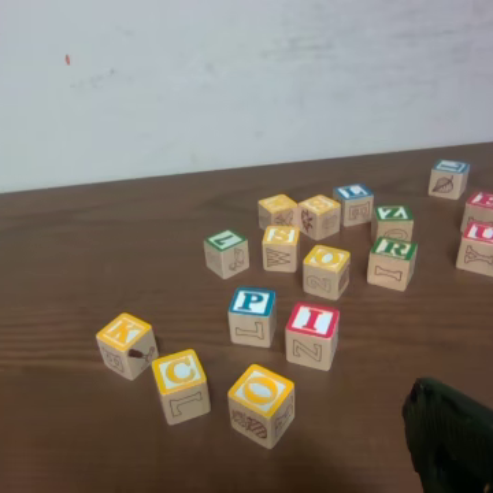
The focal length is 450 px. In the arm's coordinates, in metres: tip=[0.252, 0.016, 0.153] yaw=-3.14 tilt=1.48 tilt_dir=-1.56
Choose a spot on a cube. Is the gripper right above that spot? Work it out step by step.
Cube: pixel (263, 390)
Going straight down, the gripper lands: below the picture
Gap right in the picture: about 0.031 m
Gap up in the picture: about 0.113 m
Picture right, in the arm's axes = (cos(yaw), sin(yaw)) = (cos(-3.14), sin(-3.14)) = (-1.000, -0.002)
Picture up, in the arm's axes = (-sin(yaw), cos(yaw)) = (0.002, -1.000)
Move = gap right * picture right + gap up * picture up = 0.031 * (-1.000, -0.002) + 0.113 * (0.002, -1.000) = (-0.031, -0.113) m
New position = tip + move = (0.252, 0.016) + (-0.031, -0.113) = (0.221, -0.097) m
Length of the move = sqrt((-0.031)^2 + (-0.113)^2) = 0.117 m
Lined up (within 0.02 m)? 0.117 >= 0.02, so no
